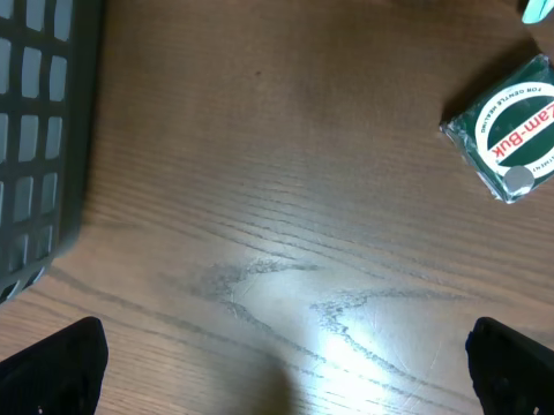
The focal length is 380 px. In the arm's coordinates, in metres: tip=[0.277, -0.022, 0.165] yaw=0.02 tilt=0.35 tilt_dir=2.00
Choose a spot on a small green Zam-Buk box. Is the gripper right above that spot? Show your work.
Small green Zam-Buk box: pixel (528, 128)
Spot straight below the gripper: (317, 221)
Offset right in the picture: about 0.121 m
Offset up in the picture: about 0.065 m
Picture right, in the arm's axes = (cos(yaw), sin(yaw)) = (cos(0.02), sin(0.02)) = (1.000, 0.020)
Picture up, in the arm's axes = (-sin(yaw), cos(yaw)) = (-0.020, 1.000)
Move = offset right * picture right + offset up * picture up = 0.121 * (1.000, 0.020) + 0.065 * (-0.020, 1.000) = (0.120, 0.067) m
Goal = tip + move = (0.277, -0.022) + (0.120, 0.067) = (0.397, 0.045) m
Length of the move = sqrt(0.120^2 + 0.067^2) = 0.137 m
Lined up (within 0.02 m)? 0.137 >= 0.02, so no
